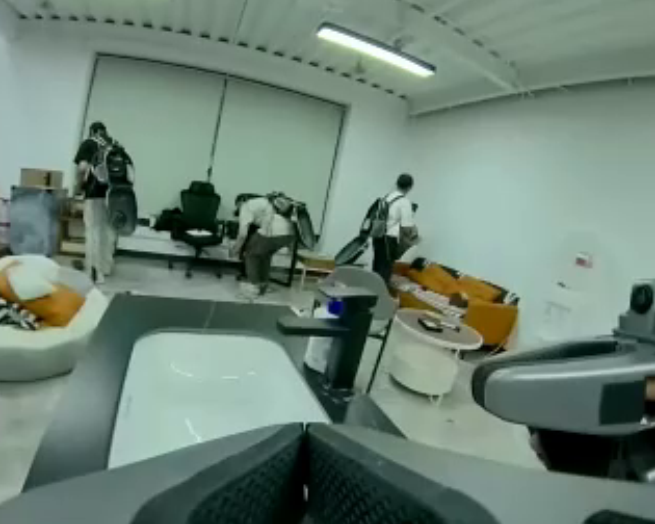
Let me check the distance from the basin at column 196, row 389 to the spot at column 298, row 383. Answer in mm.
Just about 229 mm.
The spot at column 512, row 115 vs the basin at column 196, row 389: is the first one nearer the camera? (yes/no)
No
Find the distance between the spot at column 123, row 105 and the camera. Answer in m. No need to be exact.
Close to 3.59 m.
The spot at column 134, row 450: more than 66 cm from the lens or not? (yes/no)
No
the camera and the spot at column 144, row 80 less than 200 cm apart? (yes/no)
No
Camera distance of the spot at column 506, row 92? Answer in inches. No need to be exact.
Somewhere near 127 in.
